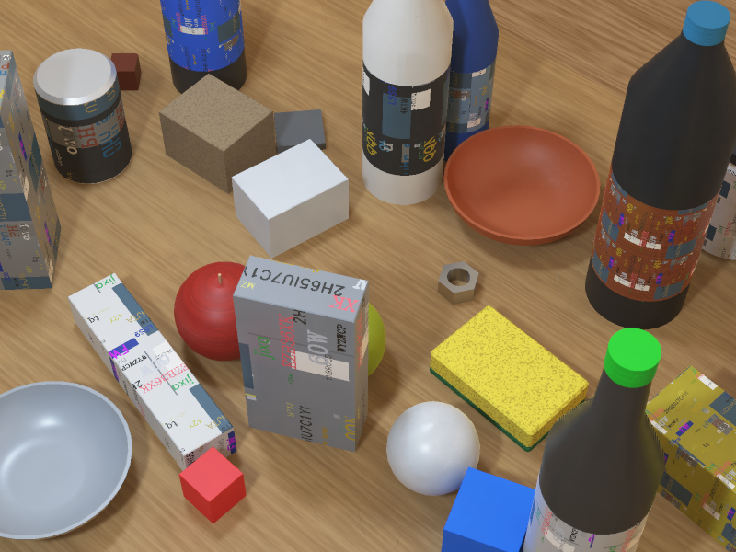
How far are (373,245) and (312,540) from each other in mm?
300

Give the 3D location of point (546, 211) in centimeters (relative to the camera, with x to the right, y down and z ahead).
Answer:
(16.6, -6.0, 119.4)

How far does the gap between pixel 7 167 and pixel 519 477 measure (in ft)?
1.55

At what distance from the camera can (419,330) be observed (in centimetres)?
111.2

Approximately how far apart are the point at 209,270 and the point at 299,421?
14.7cm

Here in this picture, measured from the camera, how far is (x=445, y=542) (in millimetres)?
945

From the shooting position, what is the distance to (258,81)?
1.31 metres

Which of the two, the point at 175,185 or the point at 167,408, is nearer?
the point at 167,408

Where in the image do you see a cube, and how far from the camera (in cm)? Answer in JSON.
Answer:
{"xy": [127, 71], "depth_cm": 127.8}

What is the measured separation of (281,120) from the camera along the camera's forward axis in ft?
4.13

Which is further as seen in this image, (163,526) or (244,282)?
(163,526)

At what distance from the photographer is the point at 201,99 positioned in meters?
1.21

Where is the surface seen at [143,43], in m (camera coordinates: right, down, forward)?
(-0.235, -0.242, 1.343)

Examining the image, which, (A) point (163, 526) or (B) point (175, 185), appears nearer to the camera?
(A) point (163, 526)

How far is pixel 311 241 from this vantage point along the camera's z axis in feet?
3.85

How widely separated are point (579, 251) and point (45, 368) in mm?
481

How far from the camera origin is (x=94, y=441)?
1032mm

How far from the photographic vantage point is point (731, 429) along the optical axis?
96.6 centimetres
